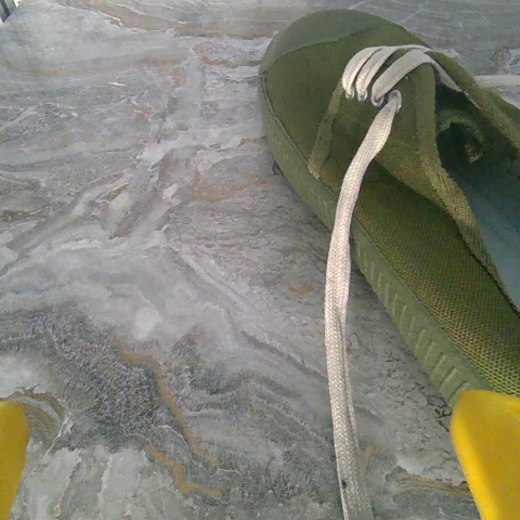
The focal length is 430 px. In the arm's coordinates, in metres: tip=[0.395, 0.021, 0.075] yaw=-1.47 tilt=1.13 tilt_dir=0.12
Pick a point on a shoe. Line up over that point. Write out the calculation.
Shoe: at (443, 181)
Going straight down, the gripper lands at: (240, 480)
Gap right in the image ≈ 0.070 m
Gap up in the image ≈ 0.080 m
Image right, in the arm's axes = (cos(yaw), sin(yaw)) = (cos(-1.47), sin(-1.47)) = (0.101, -0.995)
Image up, in the arm's axes = (-sin(yaw), cos(yaw)) = (0.995, 0.101)
Move = gap right × image right + gap up × image up = 0.070 × (0.101, -0.995) + 0.080 × (0.995, 0.101) = (0.087, -0.062) m
Goal = tip + move = (0.395, 0.021) + (0.087, -0.062) = (0.482, -0.041) m
Distance to move = √(0.087² + (-0.062)²) = 0.107 m
Lined up already (within 0.02 m)? 0.107 ≥ 0.02, so no
